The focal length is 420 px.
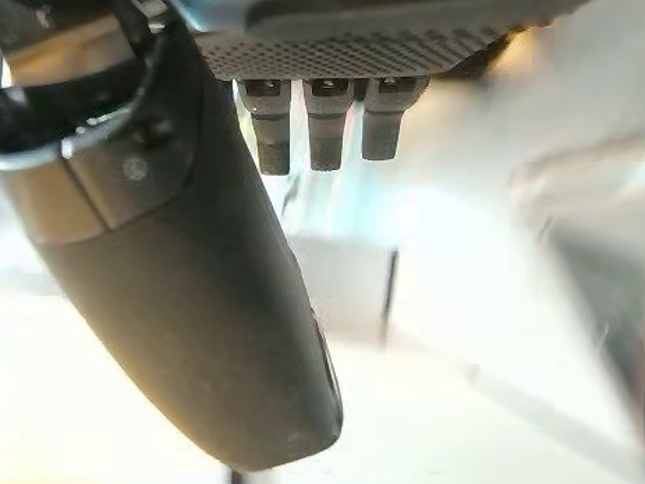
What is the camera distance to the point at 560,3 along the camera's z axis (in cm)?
5.4

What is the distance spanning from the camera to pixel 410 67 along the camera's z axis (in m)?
0.08

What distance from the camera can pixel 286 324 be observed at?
7.7 cm

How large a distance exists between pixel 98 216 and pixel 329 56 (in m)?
0.05

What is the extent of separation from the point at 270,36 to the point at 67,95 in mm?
30

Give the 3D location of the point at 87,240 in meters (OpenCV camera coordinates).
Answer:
(-0.032, 0.000, 0.055)

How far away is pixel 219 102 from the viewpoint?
0.06 meters

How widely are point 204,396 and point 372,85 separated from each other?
0.338 feet

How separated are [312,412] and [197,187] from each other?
0.184 ft

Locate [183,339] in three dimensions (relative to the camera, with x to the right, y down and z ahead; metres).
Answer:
(-0.023, 0.016, 0.066)

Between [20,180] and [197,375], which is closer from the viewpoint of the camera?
[20,180]

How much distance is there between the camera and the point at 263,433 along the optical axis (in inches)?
3.28

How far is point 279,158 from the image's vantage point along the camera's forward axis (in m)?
0.18

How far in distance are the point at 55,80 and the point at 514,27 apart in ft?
0.20

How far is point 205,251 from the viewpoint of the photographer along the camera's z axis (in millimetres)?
61

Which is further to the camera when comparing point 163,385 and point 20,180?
point 163,385

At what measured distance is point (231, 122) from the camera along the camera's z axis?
6.4 centimetres

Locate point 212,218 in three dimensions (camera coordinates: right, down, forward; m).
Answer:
(-0.016, -0.003, 0.061)

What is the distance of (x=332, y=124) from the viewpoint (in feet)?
0.54
